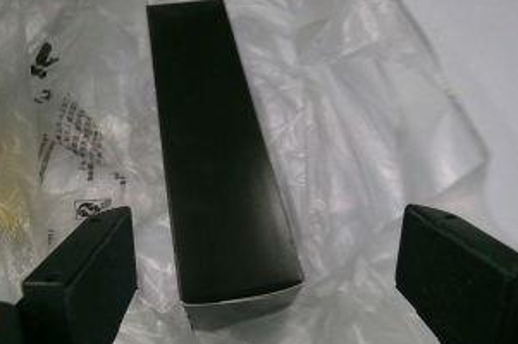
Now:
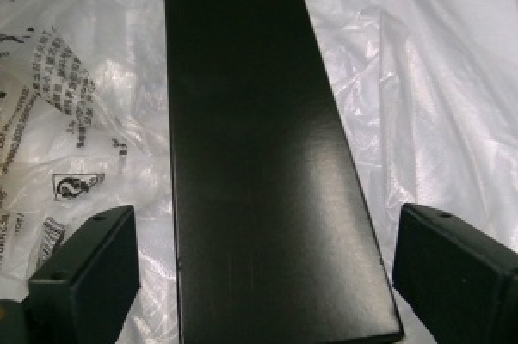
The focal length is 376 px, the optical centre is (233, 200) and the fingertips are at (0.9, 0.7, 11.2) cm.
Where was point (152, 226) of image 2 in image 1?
[148, 235]
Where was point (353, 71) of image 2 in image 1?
[288, 118]
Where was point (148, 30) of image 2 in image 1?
[136, 89]
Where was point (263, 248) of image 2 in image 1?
[225, 237]
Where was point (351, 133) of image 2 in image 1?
[288, 162]
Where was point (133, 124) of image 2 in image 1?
[130, 162]
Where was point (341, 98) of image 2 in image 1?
[280, 138]
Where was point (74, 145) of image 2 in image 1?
[86, 178]
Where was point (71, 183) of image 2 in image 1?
[87, 206]
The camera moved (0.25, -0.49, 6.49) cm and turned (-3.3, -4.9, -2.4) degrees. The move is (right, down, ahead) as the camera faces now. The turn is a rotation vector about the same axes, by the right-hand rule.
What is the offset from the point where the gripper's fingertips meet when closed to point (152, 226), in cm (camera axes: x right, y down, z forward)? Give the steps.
Match in image 1: (148, 235)
Lens distortion: small
Without the rotation = (148, 235) rotated by (3.3, 4.9, 2.4) degrees = (181, 210)
Disparity in x = 181 - 152 = 29 px
Pixels from centre = 181 - 233 = -52 px
Depth = (focal length * move right - pixels from centre * move ahead) / disparity = (376 * 0.25 - (-52) * 6.49) / 29 = (94 - (-337.48)) / 29 = 431.48 / 29 = 14.9 cm
Right of the camera = (x - centre x) * depth / focal length = (152 - 233) * 14.9 / 376 = -3.2 cm
Down from the camera = (y - centre y) * depth / focal length = (226 - 200) * 14.9 / 376 = 1.0 cm
Offset = (right, down, depth) - fingertips = (-3.2, 1.0, 14.9) - (0.9, 0.7, 11.2) = (-4.1, 0.3, 3.7) cm
Would the fingertips close on that exact spot? no
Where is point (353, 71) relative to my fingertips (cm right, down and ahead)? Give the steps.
Match in image 1: (288, 118)
Lens distortion: small
Without the rotation = (288, 118) rotated by (3.3, 4.9, 2.4) degrees = (326, 97)
Disparity in x = 326 - 353 = -27 px
Pixels from centre = 326 - 233 = 93 px
Depth = (focal length * move right - pixels from centre * move ahead) / disparity = (376 * 0.25 - 93 * 6.49) / (-27) = (94 - 603.57) / (-27) = -509.57 / (-27) = 18.9 cm
Right of the camera = (x - centre x) * depth / focal length = (353 - 233) * 18.9 / 376 = 6.0 cm
Down from the camera = (y - centre y) * depth / focal length = (71 - 200) * 18.9 / 376 = -6.5 cm
Offset = (right, down, depth) - fingertips = (6.0, -6.5, 18.9) - (0.9, 0.7, 11.2) = (5.1, -7.2, 7.7) cm
Would the fingertips close on that exact spot? no
